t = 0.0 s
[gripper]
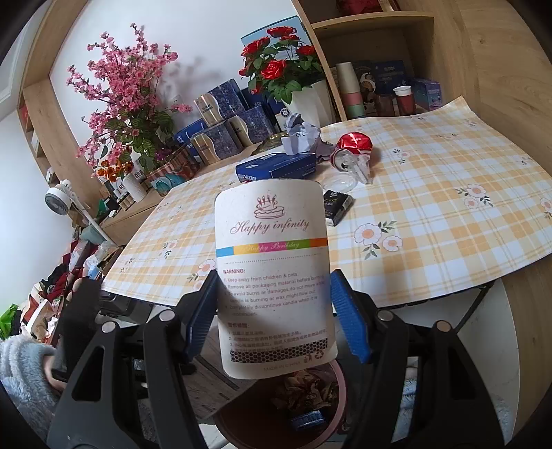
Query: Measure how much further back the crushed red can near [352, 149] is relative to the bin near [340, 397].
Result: 13.0 cm.
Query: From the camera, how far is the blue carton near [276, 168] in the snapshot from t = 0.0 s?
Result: 38.0 cm.
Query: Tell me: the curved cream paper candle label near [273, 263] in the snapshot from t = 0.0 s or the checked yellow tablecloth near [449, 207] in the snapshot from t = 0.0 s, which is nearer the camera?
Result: The curved cream paper candle label.
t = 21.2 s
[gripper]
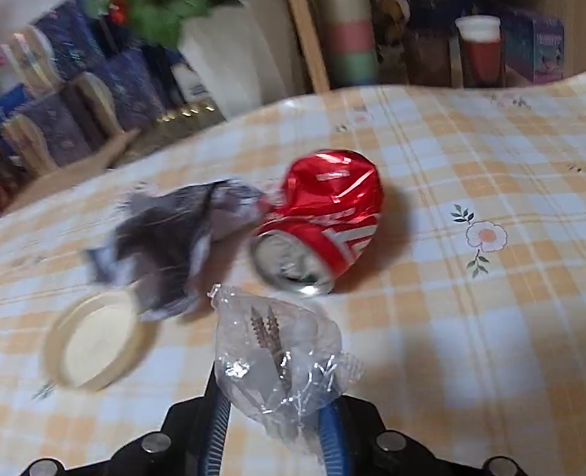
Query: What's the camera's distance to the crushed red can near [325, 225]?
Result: 20.5 cm.
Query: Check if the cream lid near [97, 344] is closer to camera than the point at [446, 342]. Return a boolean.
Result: False
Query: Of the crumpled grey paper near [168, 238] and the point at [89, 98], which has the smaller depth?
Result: The crumpled grey paper near [168, 238].
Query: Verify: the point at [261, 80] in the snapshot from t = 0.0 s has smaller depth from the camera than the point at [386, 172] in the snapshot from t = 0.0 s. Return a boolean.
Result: False
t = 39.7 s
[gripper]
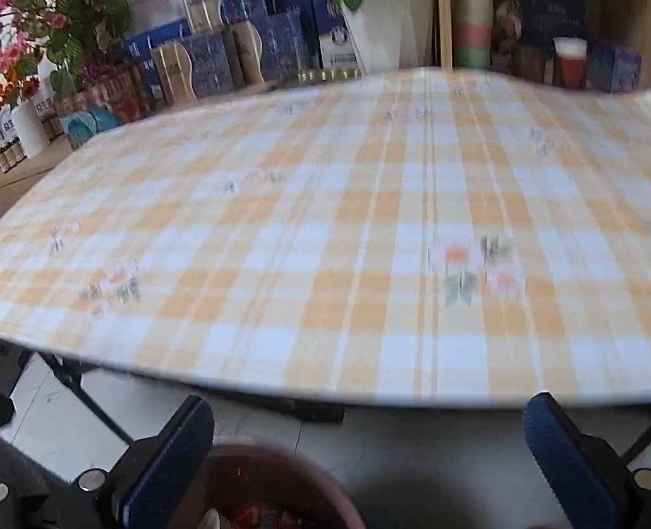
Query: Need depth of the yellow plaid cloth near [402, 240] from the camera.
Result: 26.9 cm.
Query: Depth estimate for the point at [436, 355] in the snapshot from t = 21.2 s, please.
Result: 18.5 cm.
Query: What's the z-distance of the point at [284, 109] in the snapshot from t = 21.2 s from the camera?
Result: 46.2 cm.
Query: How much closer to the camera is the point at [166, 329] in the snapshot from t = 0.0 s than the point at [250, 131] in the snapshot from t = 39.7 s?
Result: 43.7 cm.
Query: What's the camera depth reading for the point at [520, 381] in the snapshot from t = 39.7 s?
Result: 17.1 cm.
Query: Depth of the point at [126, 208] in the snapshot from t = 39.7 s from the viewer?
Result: 39.7 cm.
